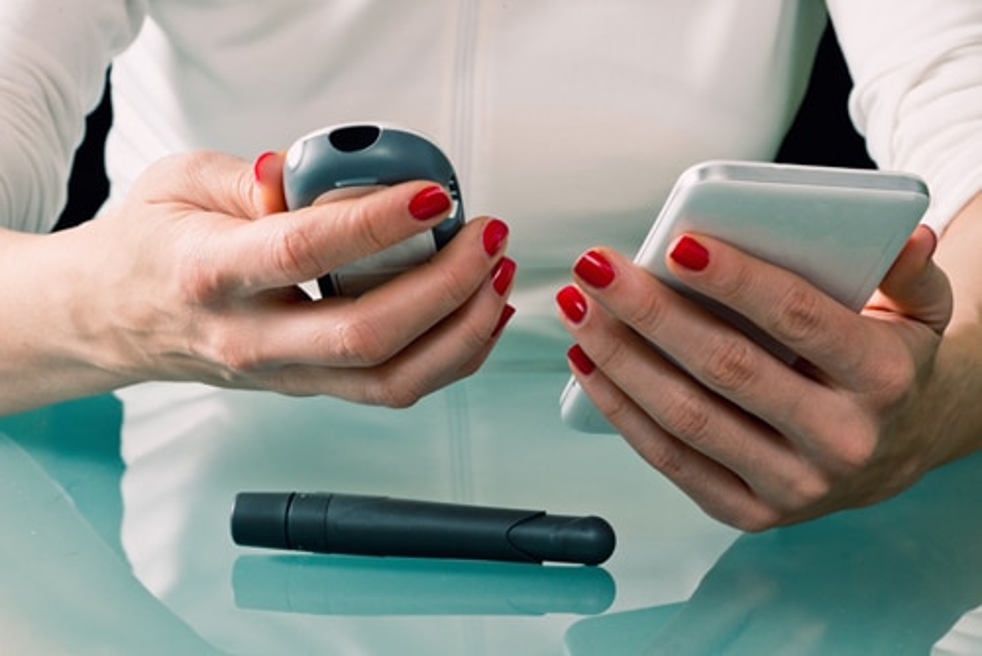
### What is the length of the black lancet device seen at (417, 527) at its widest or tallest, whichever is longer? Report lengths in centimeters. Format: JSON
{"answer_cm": 10.6}

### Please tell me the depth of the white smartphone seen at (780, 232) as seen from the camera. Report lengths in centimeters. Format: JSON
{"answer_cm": 64.0}

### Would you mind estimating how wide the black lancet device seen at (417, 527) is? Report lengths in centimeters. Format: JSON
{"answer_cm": 1.4}

